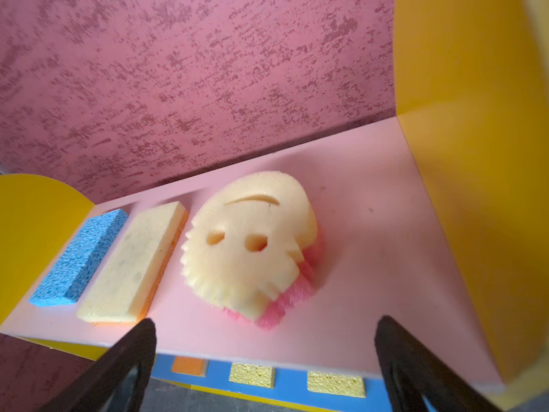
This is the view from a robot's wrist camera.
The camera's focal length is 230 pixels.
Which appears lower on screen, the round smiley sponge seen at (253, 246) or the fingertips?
the fingertips

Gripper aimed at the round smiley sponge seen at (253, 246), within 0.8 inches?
yep

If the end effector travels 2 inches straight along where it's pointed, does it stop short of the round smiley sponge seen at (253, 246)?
yep

